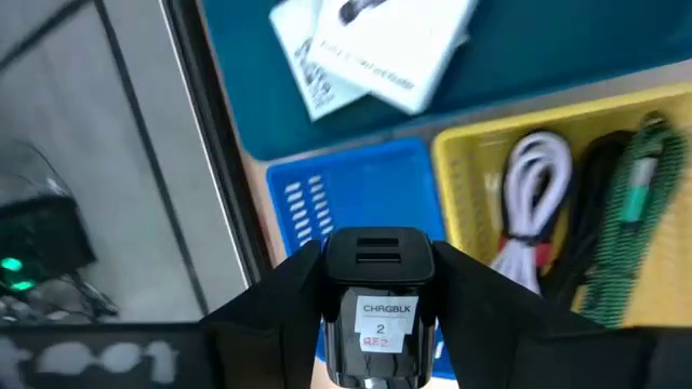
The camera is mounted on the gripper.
Distance from camera to the small blue basket at (335, 195) minus distance to the yellow basket at (461, 151): what is it?
1) 86 mm
2) 163 mm
3) 309 mm
1
Is the spot at pixel (330, 200) further back in the scene than the black block at (378, 308)?
1) No
2) Yes
2
So which is further, the spot at pixel (296, 260) or the spot at pixel (175, 260)?
1) the spot at pixel (296, 260)
2) the spot at pixel (175, 260)
2
Say how much deeper the spot at pixel (208, 299) sits than the spot at pixel (282, 32).
1) 2365 mm
2) 1570 mm
2
